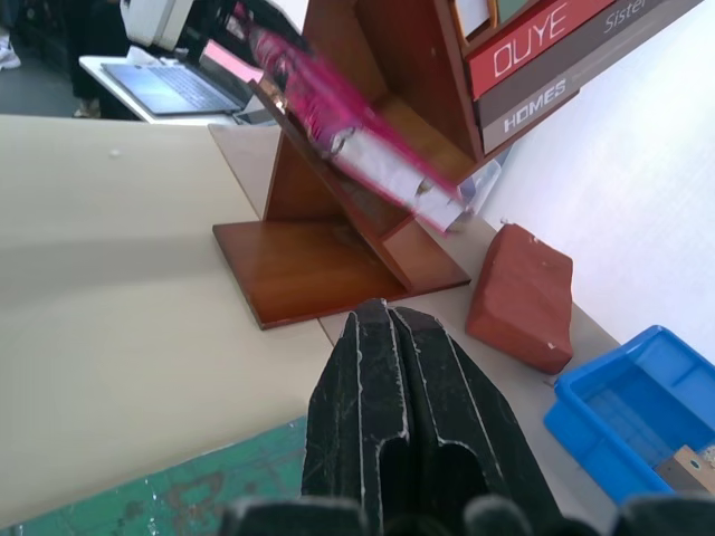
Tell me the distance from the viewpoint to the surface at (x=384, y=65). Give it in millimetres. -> I'd say 442 millimetres.
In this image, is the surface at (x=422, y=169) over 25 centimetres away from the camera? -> Yes.
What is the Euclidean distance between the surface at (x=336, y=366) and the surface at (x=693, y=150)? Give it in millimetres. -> Straight line: 884 millimetres.
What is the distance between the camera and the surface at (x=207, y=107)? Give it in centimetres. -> Estimated at 108.2 centimetres.
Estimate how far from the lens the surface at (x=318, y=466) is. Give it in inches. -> Close to 2.3 inches.
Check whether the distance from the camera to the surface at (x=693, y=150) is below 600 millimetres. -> No.
